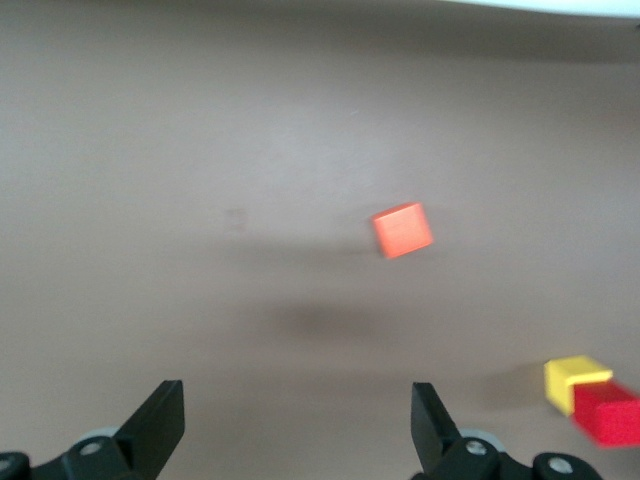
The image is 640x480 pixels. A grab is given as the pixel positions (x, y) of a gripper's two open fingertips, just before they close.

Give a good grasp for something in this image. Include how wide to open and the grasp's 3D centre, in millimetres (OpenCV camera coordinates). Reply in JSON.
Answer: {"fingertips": [[368, 240], [427, 218]], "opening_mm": 75, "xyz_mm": [89, -18, 463]}

